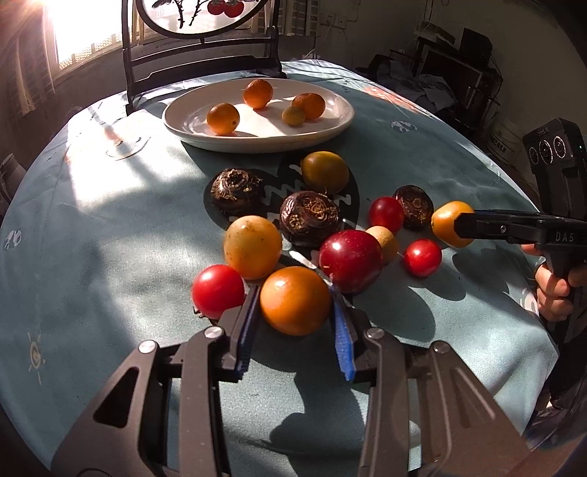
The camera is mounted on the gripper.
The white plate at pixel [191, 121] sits 10.4 in from the camera.
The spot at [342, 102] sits 11.4 in from the camera.
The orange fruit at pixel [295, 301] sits 3.8 in from the camera.
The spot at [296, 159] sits 8.9 in from the camera.
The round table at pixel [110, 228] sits 5.9 in from the camera.
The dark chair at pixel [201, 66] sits 14.8 in from the camera.
